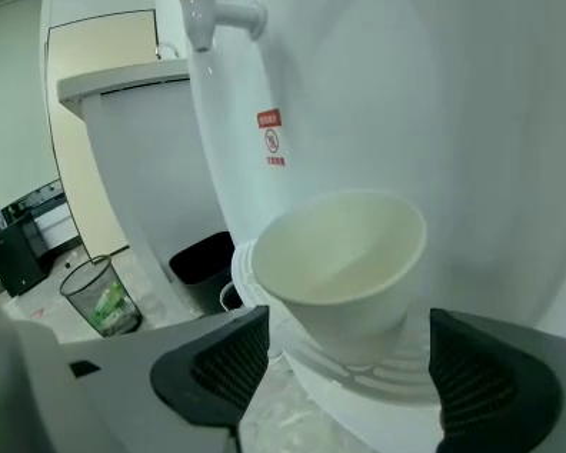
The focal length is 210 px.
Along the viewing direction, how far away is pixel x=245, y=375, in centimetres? I'd estimate 7.8cm.
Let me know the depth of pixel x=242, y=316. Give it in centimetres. It's 8.7cm away.
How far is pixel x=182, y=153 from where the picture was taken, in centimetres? 70.2cm or so.
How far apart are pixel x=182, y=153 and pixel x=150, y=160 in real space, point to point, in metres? About 0.104m, straight-line.
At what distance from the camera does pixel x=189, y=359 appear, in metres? The camera is 0.057m from pixel x=189, y=359.
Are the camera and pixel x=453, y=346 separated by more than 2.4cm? yes
